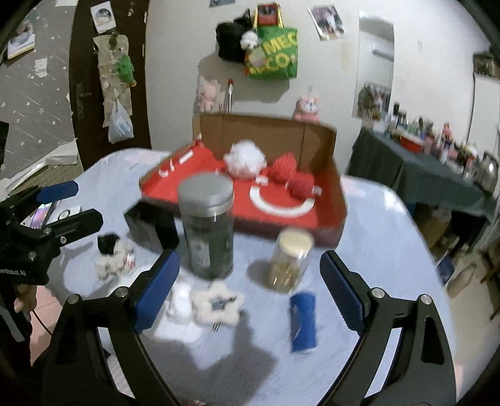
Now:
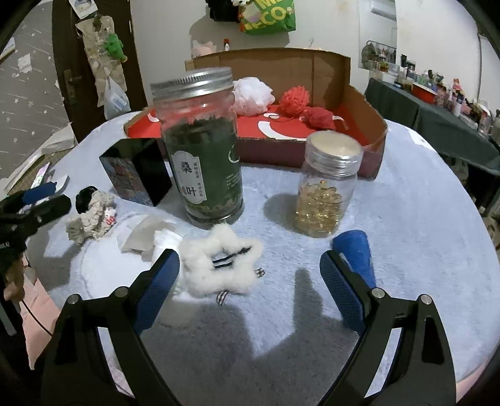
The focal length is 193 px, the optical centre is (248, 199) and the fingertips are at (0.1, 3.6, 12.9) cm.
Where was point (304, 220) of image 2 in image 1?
[274, 281]
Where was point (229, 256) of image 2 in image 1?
[222, 301]
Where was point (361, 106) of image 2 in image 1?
[335, 185]
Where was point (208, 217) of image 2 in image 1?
[209, 275]
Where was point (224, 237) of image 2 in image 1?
[220, 290]
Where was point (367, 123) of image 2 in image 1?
[336, 203]
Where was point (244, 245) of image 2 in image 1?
[232, 296]
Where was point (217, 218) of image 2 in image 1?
[216, 276]
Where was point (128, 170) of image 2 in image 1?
[150, 232]
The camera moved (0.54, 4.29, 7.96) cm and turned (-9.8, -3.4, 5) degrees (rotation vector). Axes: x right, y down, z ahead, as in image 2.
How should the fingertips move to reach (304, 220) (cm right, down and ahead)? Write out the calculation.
In image 1: (274, 281)
Lens distortion: too large to triangulate
Estimated depth ≈ 15.2 cm
Right of the camera ≈ 4.6 cm
Down from the camera ≈ 1.7 cm
Offset = (right, down, depth) - fingertips = (4.6, 1.7, 15.2) - (0.1, 3.6, 12.9) = (4.5, -1.9, 2.3) cm
Between the fingers? no
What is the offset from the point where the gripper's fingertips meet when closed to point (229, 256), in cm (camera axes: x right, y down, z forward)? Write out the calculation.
In image 1: (222, 301)
Lens distortion: too large to triangulate
Estimated depth ≈ 14.2 cm
Right of the camera = (x - centre x) * depth / focal length = (229 - 248) * 14.2 / 193 = -1.4 cm
Down from the camera = (y - centre y) * depth / focal length = (256 - 199) * 14.2 / 193 = 4.2 cm
Offset = (right, down, depth) - fingertips = (-1.4, 4.2, 14.2) - (0.1, 3.6, 12.9) = (-1.5, 0.6, 1.3) cm
Between the fingers? maybe
